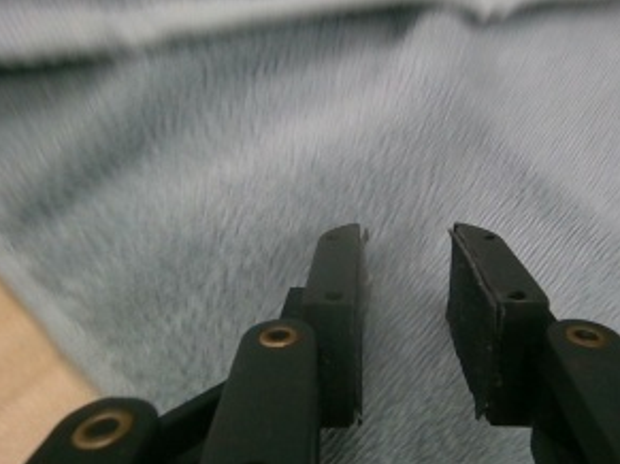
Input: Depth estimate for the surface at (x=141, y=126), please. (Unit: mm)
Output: I'd say 131 millimeters.
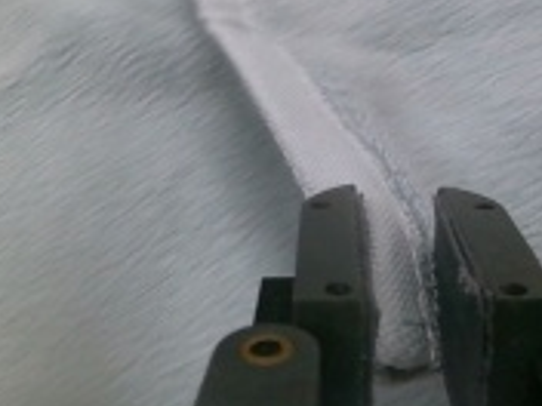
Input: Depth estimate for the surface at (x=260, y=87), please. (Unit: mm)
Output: I'd say 182 millimeters.
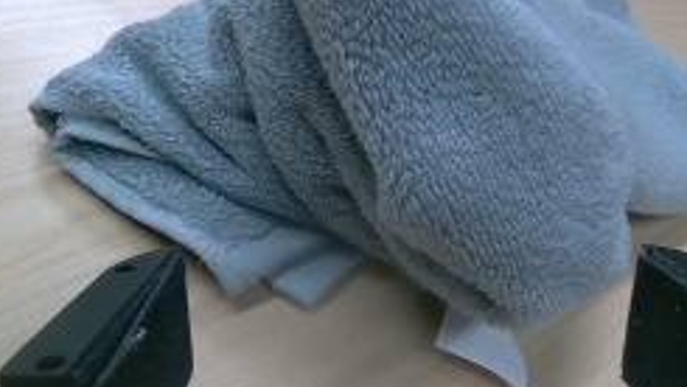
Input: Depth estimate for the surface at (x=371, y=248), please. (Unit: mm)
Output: I'd say 193 millimeters.
